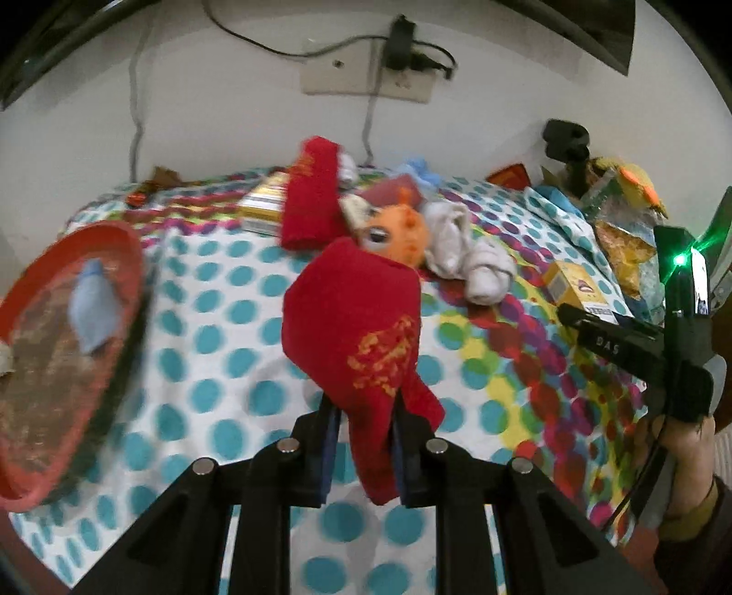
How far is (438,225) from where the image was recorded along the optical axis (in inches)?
8.35

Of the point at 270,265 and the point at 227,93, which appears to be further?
the point at 227,93

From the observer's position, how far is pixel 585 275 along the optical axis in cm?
22.7

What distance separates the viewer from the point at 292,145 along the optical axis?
1.115 ft

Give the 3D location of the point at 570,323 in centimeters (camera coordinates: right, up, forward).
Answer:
(18.6, -0.7, 19.9)

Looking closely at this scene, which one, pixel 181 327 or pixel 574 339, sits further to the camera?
pixel 574 339

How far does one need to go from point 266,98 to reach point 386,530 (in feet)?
1.493

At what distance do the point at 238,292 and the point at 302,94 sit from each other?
0.284 m

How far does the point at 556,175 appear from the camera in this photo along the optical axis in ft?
1.293

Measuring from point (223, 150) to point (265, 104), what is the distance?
3.66 inches

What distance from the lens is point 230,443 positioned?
0.139 meters

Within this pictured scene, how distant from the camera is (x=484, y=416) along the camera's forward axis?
0.535 ft

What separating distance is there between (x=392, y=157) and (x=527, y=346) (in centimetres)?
32.6

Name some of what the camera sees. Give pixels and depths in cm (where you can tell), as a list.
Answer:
- light blue sock [94,307]
- red round tray [69,339]
- orange toy [398,231]: 16.7 cm
- dotted tablecloth [220,366]: 16.9 cm
- red sock [362,321]: 9.9 cm

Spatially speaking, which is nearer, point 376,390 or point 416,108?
point 376,390

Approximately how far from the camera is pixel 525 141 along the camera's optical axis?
0.346m

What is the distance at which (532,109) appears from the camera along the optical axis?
29.6 centimetres

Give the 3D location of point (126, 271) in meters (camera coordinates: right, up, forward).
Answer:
(-0.241, 0.046, 0.211)
